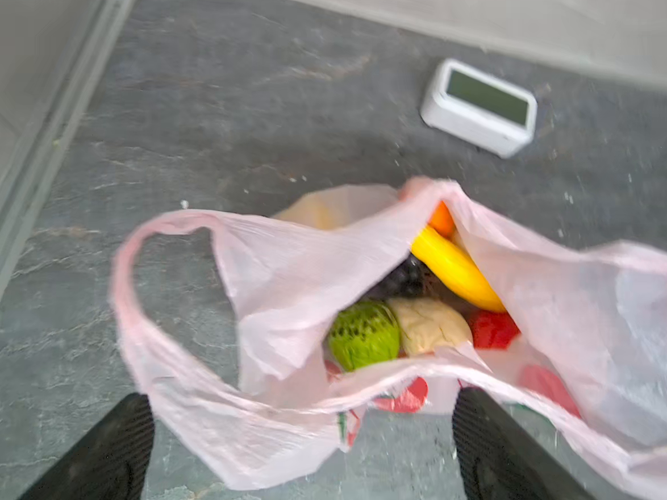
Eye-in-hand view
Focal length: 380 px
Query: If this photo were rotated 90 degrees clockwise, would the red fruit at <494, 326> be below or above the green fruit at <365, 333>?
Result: Below.
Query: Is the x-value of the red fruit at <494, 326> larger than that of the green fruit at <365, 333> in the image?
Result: Yes.
